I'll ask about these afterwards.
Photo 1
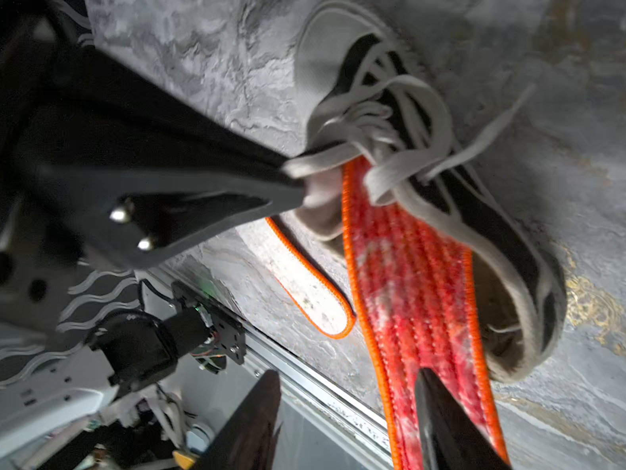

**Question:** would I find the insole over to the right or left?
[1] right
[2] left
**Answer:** [1]

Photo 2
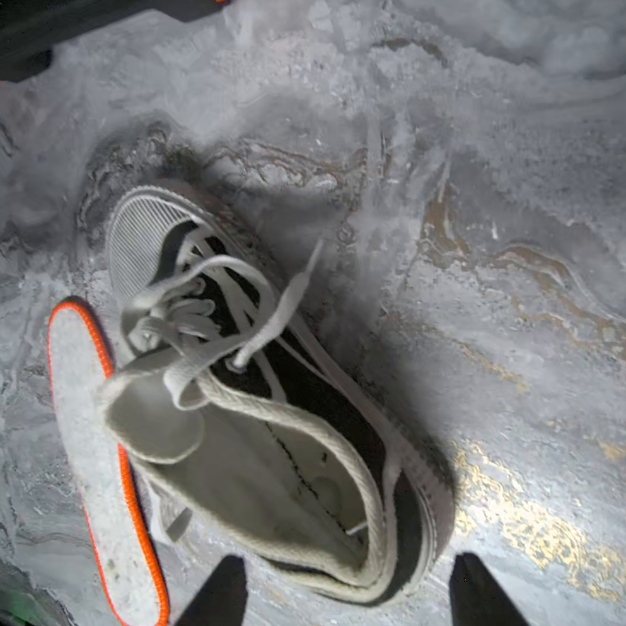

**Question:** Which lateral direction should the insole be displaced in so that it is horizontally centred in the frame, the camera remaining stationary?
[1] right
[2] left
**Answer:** [1]

